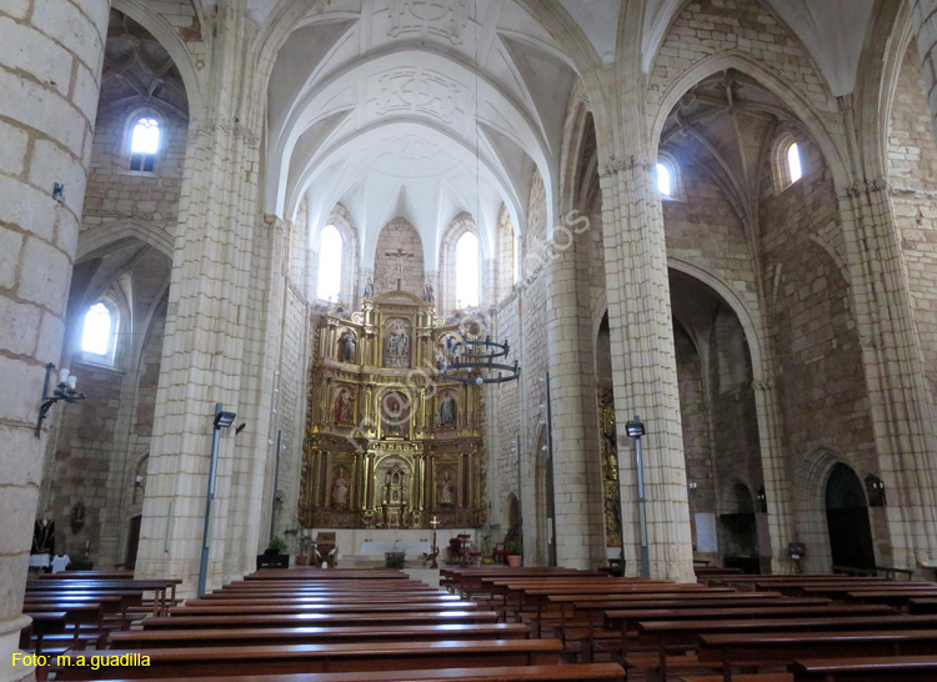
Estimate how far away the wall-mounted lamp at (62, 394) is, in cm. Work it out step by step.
Endpoints: (51, 363), (38, 438)
Real size ≈ 39.2 cm
Size in the image = √((51 - 38)² + (438 - 363)²) = 76 px
Focal length ≈ 680 px
Distance from the camera = focal length × real size / size in the image = 680 × 39.2 / 76 = 350.7 cm
